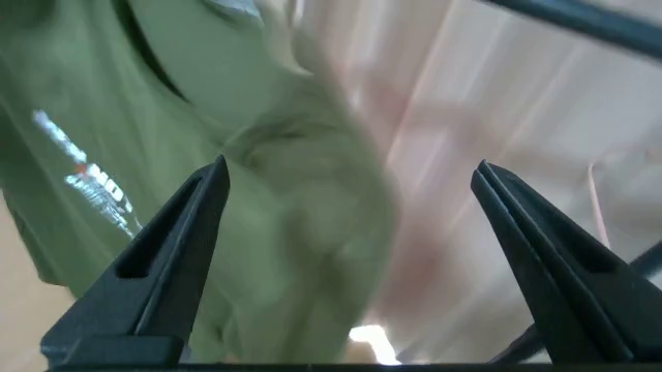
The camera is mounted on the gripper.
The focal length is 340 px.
Pick the nearer of the surface at x=488, y=150 and the surface at x=617, y=58.
A. the surface at x=617, y=58 B. the surface at x=488, y=150
=> A
Pick the nearer of the surface at x=450, y=146 and the surface at x=513, y=312.
A. the surface at x=450, y=146 B. the surface at x=513, y=312
=> A
Pick the nearer of the surface at x=443, y=230 and the surface at x=481, y=117.
A. the surface at x=443, y=230 B. the surface at x=481, y=117
=> B
How far off is the surface at x=452, y=133 from whoever took this picture?
A. 31 centimetres B. 117 centimetres C. 60 centimetres
=> C
Can you measure the surface at x=488, y=150 to the surface at x=450, y=146?
A. 18 centimetres B. 29 centimetres C. 11 centimetres D. 7 centimetres
=> D
